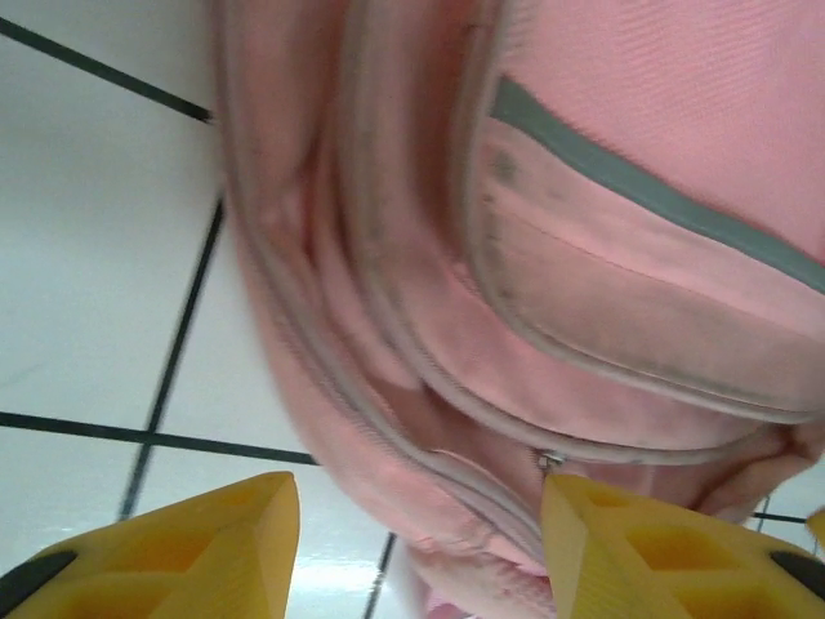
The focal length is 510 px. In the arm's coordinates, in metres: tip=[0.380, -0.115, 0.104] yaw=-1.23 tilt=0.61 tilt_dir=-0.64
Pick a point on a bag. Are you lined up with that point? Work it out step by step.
Bag: at (529, 222)
Where the gripper would land, going straight down: (276, 379)
Gap right in the image ≈ 0.049 m
Gap up in the image ≈ 0.052 m
Image right, in the arm's axes = (cos(yaw), sin(yaw)) = (cos(-1.23), sin(-1.23)) = (0.334, -0.942)
Image up, in the arm's axes = (-sin(yaw), cos(yaw)) = (0.942, 0.334)
Move = gap right * image right + gap up * image up = 0.049 * (0.334, -0.942) + 0.052 * (0.942, 0.334) = (0.065, -0.029) m
New position = tip + move = (0.380, -0.115) + (0.065, -0.029) = (0.445, -0.144) m
Distance to move = sqrt(0.065^2 + (-0.029)^2) = 0.071 m
Lined up (within 0.02 m)? 0.071 >= 0.02, so no
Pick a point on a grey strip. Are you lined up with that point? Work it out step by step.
Grey strip: at (517, 108)
Where the gripper would land, going straight down: (276, 379)
Gap right in the image ≈ 0.042 m
Gap up in the image ≈ 0.080 m
Image right, in the arm's axes = (cos(yaw), sin(yaw)) = (cos(-1.23), sin(-1.23)) = (0.334, -0.942)
Image up, in the arm's axes = (-sin(yaw), cos(yaw)) = (0.942, 0.334)
Move = gap right * image right + gap up * image up = 0.042 * (0.334, -0.942) + 0.080 * (0.942, 0.334) = (0.089, -0.013) m
New position = tip + move = (0.380, -0.115) + (0.089, -0.013) = (0.469, -0.128) m
Distance to move = sqrt(0.089^2 + (-0.013)^2) = 0.090 m
Lined up (within 0.02 m)? 0.090 >= 0.02, so no
